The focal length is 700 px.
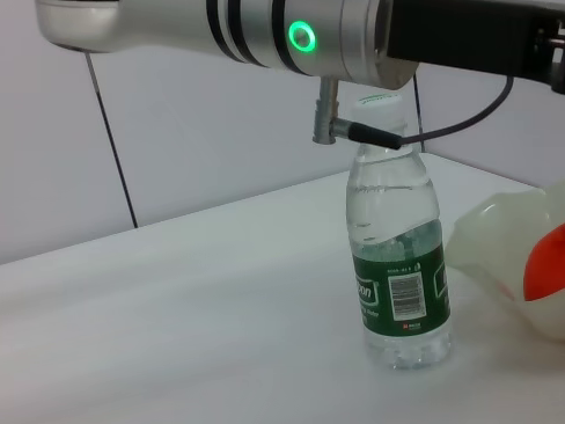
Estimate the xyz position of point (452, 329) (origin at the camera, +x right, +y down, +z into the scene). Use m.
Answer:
(0.122, 0.085, 0.499)

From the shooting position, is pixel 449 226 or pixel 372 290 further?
pixel 449 226

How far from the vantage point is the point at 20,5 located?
77.1cm

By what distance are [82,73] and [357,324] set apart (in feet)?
1.512

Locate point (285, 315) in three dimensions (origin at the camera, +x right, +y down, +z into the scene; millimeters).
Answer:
(2, 85, 570)

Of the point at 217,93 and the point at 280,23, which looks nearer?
the point at 280,23

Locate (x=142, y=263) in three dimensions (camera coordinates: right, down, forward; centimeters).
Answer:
(-14.6, 5.4, 74.4)

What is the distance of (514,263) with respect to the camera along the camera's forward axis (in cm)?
54.1

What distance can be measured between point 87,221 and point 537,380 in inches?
23.24

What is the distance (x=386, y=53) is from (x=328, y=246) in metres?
0.387

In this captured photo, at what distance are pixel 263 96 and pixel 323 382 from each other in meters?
0.490

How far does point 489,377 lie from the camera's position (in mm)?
435

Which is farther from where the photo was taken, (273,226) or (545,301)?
(273,226)

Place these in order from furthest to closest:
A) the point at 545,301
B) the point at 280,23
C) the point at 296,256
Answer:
the point at 296,256, the point at 545,301, the point at 280,23

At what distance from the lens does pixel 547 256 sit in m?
0.465

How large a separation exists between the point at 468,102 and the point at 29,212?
1.734 ft

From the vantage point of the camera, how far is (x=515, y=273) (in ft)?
1.744

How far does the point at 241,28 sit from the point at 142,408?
0.268 metres

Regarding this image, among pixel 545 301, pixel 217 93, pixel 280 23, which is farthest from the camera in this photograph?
pixel 217 93

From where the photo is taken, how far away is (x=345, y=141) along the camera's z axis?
36.81 inches

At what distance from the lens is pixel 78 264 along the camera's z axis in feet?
2.546

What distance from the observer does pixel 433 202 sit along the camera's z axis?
0.433 m

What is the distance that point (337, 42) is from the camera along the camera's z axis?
328mm
